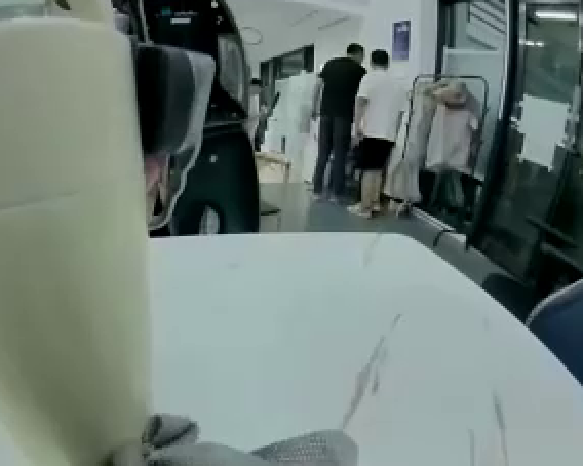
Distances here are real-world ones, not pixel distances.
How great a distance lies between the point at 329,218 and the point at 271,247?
3.117 metres

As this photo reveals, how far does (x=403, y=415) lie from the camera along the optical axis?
0.213m

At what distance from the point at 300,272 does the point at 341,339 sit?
12.1 cm

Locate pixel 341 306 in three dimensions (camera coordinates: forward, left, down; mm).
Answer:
(332, -53, 72)

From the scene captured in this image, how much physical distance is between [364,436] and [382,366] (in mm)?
77

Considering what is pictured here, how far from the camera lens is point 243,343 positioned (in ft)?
0.817

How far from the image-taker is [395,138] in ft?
13.645

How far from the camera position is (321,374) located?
23.5cm

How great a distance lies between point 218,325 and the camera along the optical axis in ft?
0.869

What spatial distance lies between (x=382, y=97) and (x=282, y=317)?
4.257 meters

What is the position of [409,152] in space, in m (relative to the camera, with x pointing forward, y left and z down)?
(3.921, -1.367, -0.920)

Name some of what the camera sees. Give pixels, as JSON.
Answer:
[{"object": "container", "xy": [21, 233]}]

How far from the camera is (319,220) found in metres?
3.403

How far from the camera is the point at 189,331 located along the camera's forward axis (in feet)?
0.821

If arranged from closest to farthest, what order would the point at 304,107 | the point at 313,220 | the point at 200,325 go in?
1. the point at 200,325
2. the point at 313,220
3. the point at 304,107

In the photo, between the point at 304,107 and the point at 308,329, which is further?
the point at 304,107

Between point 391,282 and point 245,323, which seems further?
point 391,282

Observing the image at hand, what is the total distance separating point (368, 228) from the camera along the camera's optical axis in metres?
3.434
